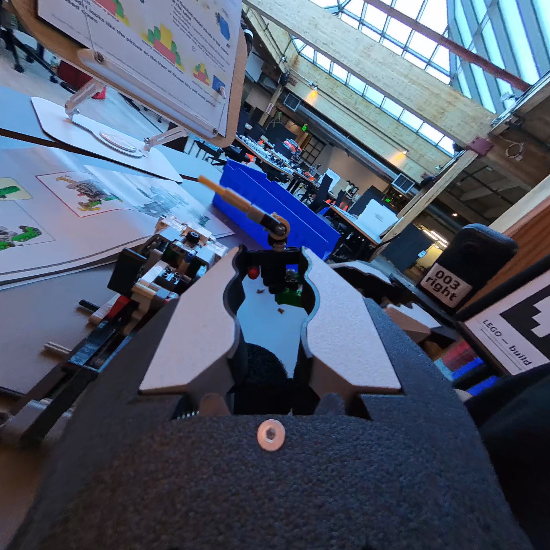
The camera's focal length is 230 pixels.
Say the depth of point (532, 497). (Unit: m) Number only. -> 0.191
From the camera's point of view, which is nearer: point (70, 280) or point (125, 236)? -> point (70, 280)
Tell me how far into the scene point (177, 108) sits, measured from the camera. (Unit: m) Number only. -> 0.378
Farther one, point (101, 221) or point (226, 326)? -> point (101, 221)
